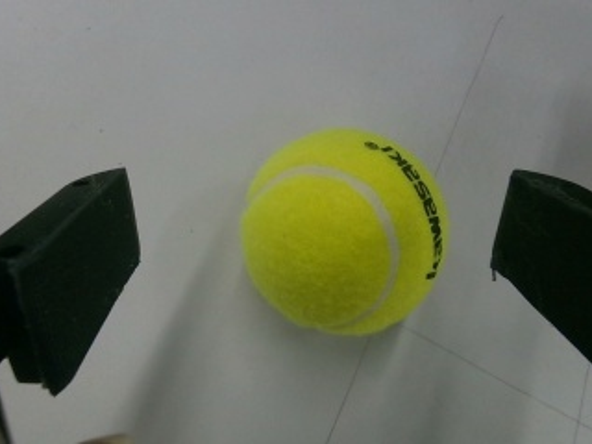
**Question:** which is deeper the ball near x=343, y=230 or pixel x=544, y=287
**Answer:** ball near x=343, y=230

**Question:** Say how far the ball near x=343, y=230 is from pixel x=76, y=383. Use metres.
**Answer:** 0.107

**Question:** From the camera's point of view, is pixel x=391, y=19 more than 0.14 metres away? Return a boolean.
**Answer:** True

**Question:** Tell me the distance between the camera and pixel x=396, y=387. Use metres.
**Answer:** 0.156

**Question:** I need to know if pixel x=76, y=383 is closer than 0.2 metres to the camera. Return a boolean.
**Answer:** True

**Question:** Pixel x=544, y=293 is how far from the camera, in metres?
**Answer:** 0.075

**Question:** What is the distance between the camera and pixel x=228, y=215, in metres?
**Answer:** 0.166

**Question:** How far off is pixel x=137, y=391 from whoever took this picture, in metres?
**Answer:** 0.138

